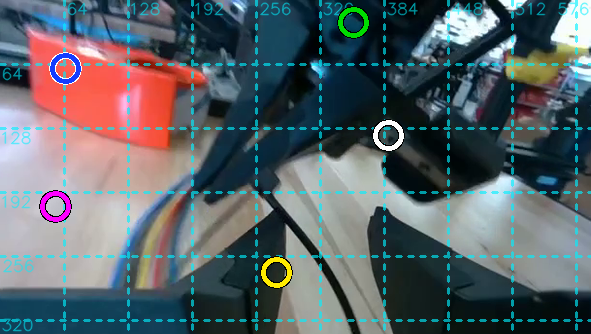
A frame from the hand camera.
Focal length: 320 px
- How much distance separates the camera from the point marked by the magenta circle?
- 17.5 centimeters
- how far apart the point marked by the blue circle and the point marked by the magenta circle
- 14.7 centimeters
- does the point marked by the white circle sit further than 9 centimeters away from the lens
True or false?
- true
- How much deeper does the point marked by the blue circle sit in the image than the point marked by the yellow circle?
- 17.7 centimeters
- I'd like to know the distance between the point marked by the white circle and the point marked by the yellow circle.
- 9.8 centimeters
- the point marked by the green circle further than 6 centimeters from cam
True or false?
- true
